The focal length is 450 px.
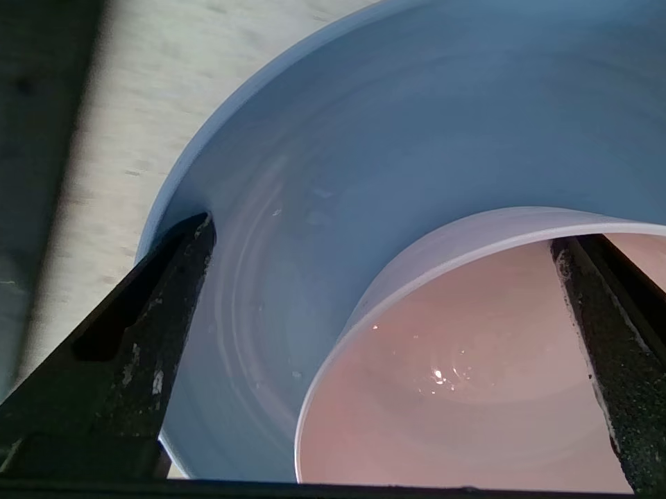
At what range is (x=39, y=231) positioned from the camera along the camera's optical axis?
149 mm

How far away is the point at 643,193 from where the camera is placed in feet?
0.407

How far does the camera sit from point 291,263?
0.475 feet

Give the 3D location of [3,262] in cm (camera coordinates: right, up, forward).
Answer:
(-11.3, -0.4, 15.3)

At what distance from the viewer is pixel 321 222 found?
0.138 m

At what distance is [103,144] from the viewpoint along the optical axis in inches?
5.45

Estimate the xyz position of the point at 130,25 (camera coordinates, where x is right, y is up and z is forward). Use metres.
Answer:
(-0.057, 0.064, 0.128)

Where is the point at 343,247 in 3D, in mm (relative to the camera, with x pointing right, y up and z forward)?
(3, 0, 141)

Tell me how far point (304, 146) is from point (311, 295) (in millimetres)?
49

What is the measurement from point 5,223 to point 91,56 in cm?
6.4

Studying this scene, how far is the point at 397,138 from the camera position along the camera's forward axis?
127mm

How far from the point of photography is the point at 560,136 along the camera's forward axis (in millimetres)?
122

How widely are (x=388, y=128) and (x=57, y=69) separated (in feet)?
0.318

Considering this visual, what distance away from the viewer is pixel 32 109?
0.134 meters

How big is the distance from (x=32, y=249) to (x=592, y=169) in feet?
0.582

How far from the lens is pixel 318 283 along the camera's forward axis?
147 millimetres

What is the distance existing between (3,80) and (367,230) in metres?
0.115

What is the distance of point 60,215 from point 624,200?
174mm
